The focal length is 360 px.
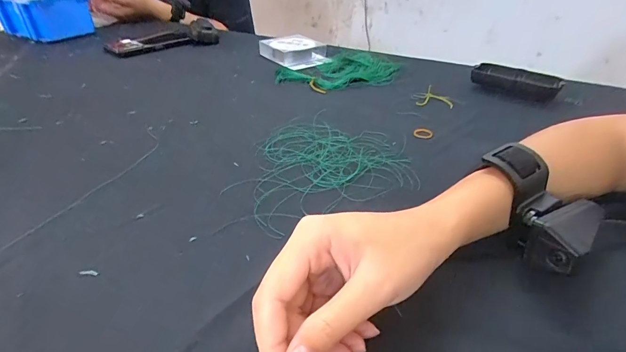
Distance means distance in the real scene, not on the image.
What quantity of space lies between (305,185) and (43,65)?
521 millimetres

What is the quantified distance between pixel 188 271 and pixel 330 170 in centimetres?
15.3

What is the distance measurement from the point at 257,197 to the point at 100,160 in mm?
169

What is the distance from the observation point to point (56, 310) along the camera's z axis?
0.21 m

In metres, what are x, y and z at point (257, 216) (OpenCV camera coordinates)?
(-0.044, 0.032, 0.282)

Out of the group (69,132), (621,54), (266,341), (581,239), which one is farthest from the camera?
(621,54)

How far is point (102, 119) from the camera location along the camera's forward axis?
1.382 feet

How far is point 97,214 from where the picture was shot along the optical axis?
0.28m

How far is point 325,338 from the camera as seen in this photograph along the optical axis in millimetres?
161

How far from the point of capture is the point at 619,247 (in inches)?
10.06

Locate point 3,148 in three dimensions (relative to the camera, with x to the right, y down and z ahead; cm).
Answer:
(-31.4, -2.8, 36.0)

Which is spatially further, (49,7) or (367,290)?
(49,7)

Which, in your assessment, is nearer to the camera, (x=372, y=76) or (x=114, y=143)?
(x=114, y=143)

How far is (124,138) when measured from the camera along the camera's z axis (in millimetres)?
382

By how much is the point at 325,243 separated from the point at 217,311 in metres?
0.09

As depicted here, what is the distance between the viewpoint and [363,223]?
0.627ft

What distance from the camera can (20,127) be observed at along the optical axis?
0.40m

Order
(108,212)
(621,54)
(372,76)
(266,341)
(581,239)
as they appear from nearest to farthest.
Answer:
(266,341), (581,239), (108,212), (372,76), (621,54)

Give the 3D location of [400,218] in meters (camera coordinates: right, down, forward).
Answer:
(0.049, 0.024, 0.200)

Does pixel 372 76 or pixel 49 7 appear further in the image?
pixel 49 7

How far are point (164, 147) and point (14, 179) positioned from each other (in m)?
0.13

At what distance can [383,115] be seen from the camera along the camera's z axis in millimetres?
435

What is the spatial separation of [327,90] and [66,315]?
0.38m
